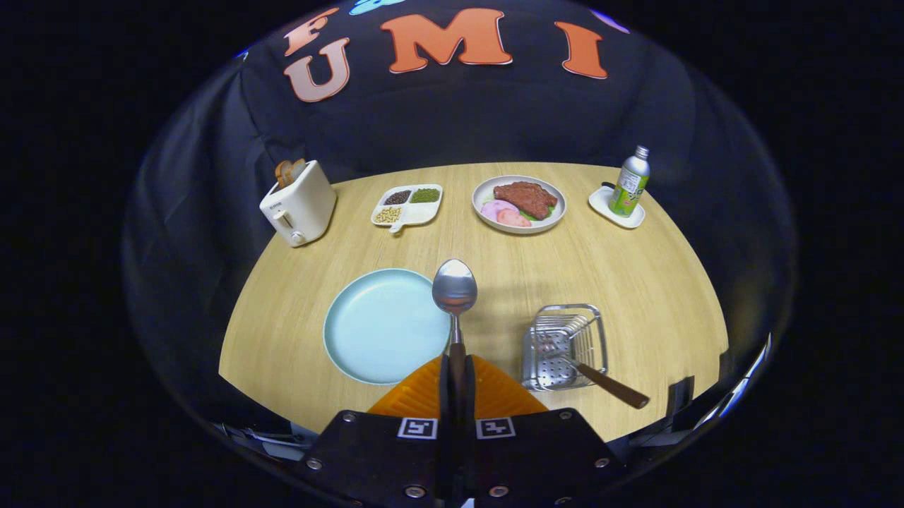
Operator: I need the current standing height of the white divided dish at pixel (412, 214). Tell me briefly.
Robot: Its top is 1.8 centimetres up.
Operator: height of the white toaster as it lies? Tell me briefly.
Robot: I'd say 16.8 centimetres.
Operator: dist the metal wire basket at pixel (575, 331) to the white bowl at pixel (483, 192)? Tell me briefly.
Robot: Somewhere around 37.2 centimetres.
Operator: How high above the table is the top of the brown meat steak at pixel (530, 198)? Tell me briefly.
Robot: Its top is 4.2 centimetres up.
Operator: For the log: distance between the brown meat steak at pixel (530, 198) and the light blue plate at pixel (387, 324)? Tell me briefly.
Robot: roughly 37.5 centimetres
